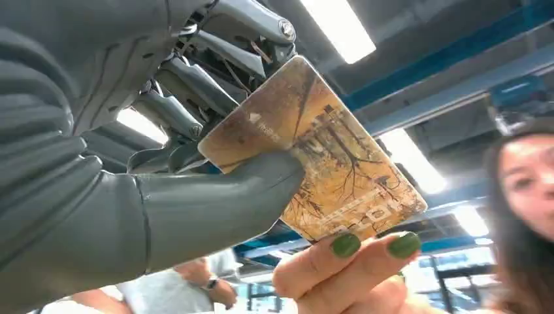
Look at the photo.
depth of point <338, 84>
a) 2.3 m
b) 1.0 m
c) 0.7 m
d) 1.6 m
a)
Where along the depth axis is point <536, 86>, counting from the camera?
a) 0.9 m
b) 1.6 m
b)
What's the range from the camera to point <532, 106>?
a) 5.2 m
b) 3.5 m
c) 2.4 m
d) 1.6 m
d)
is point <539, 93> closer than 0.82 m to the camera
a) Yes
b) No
b)
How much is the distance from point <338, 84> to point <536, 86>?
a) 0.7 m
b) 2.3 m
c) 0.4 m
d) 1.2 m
d)
